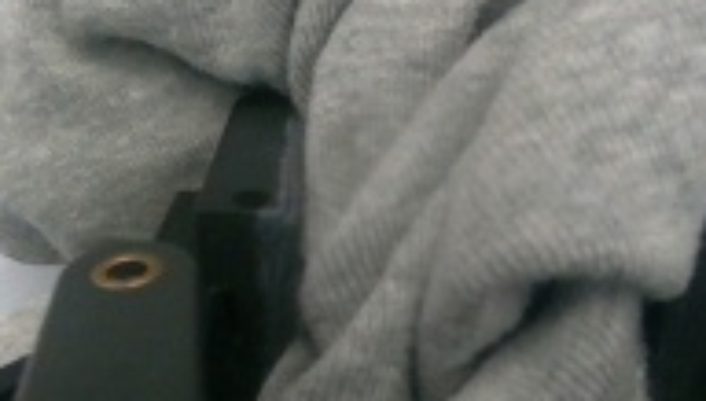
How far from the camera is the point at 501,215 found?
69 mm

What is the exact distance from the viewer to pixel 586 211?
67mm

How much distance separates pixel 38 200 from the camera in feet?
0.353

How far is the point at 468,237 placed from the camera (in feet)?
0.229

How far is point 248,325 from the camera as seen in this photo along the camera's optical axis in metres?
0.083

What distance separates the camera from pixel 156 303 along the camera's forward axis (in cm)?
7.2

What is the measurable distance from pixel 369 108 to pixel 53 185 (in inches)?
1.83

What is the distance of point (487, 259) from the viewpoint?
68 mm

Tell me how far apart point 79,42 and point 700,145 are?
0.077 meters

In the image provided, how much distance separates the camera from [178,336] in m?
0.068

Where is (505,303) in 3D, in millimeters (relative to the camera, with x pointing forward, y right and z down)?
(69, 13, 9)

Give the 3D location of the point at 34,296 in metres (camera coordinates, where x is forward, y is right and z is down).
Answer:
(0.148, -0.058, 0.018)

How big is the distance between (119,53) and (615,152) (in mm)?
66

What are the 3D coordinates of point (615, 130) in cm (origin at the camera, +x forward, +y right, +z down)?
(7.0, 2.4, -0.6)

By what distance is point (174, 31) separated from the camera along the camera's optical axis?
9.9 centimetres
